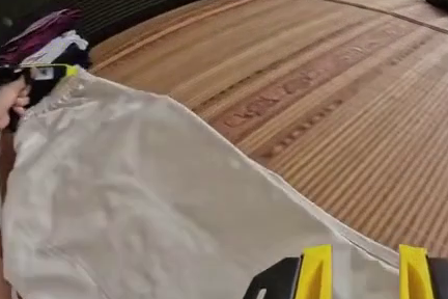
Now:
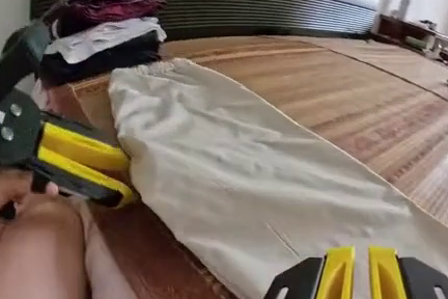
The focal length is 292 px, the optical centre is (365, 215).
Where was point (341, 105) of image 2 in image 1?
[233, 68]
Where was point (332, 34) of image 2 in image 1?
out of view
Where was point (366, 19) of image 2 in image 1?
out of view
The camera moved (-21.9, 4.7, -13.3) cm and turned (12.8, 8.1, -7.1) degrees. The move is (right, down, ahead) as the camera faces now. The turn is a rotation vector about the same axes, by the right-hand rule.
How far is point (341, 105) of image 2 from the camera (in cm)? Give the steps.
Same point in image 1: (233, 68)
Lens distortion: too large to triangulate
Estimated depth ≈ 59.8 cm
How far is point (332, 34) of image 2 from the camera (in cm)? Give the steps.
Same point in image 1: out of view, so can't triangulate
Estimated depth ≈ 150.9 cm
